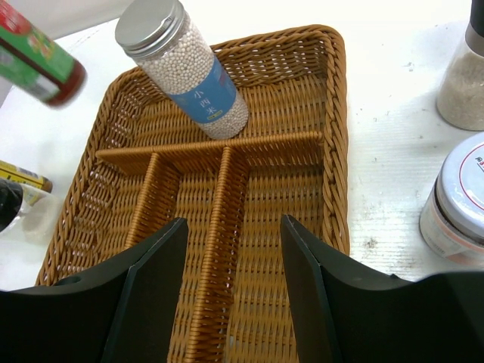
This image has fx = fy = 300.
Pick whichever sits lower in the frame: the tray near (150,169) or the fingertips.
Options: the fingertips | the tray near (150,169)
the fingertips

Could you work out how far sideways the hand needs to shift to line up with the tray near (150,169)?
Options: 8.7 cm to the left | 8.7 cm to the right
8.7 cm to the left

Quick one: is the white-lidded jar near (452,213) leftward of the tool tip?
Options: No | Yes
No

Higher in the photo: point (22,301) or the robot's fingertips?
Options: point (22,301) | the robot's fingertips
the robot's fingertips

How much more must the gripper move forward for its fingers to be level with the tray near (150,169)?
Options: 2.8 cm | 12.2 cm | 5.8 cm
12.2 cm

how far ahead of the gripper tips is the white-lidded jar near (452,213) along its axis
0.9 cm

